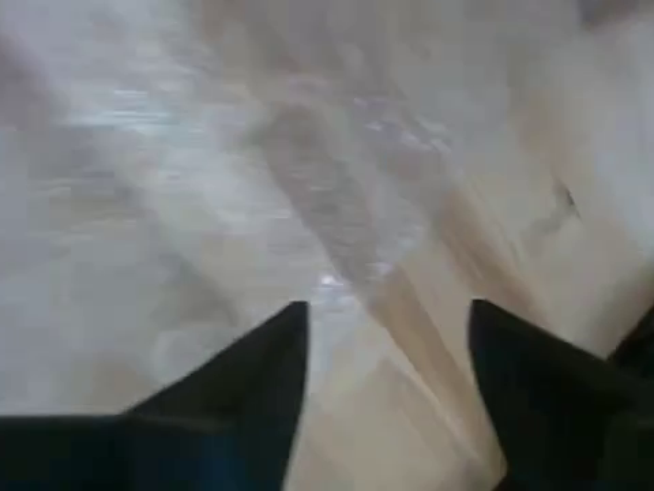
the spot at (123, 162) range from camera - 0.155 m
lens-to-spot at (630, 319) distance - 0.224 m
the spot at (87, 227) camera range - 0.152 m
the spot at (538, 216) compared to the spot at (98, 237), nearer - the spot at (98, 237)
the spot at (423, 145) depth value - 0.189 m
